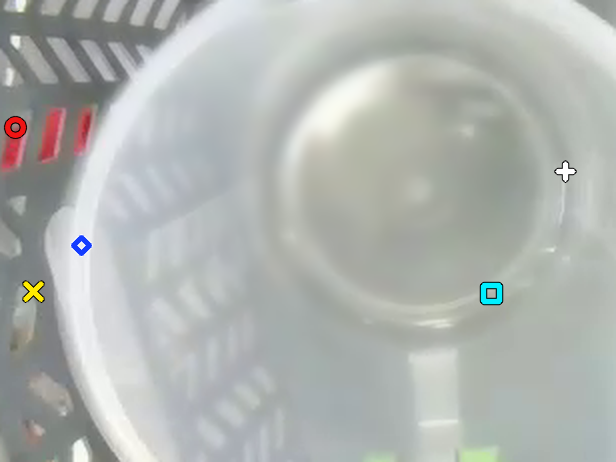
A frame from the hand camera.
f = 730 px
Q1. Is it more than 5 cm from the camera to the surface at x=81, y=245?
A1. yes

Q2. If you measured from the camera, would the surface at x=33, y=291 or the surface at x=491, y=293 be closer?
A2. the surface at x=33, y=291

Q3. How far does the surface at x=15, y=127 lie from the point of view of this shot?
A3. 14.2 cm or so.

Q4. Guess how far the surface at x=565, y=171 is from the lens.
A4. The camera is 17.3 cm from the surface at x=565, y=171.

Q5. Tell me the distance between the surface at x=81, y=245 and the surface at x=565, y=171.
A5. I get 12.0 cm.

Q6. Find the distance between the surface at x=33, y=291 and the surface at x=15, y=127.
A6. ~3.4 cm

